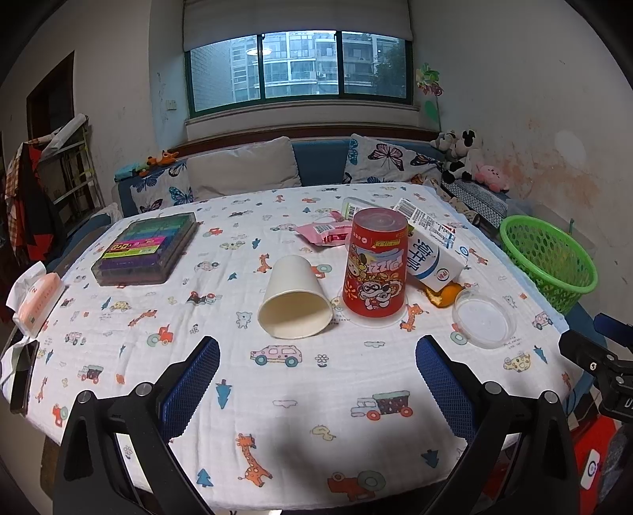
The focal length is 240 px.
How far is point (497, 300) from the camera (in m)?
0.281
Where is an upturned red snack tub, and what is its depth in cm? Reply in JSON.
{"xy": [376, 264], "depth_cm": 23.0}
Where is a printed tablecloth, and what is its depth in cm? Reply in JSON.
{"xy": [301, 400], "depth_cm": 20.1}
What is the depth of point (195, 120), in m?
1.603
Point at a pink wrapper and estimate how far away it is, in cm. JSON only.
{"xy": [323, 234], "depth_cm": 38.9}
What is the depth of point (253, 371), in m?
0.227
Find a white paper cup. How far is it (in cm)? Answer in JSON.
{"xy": [295, 299], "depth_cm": 25.6}
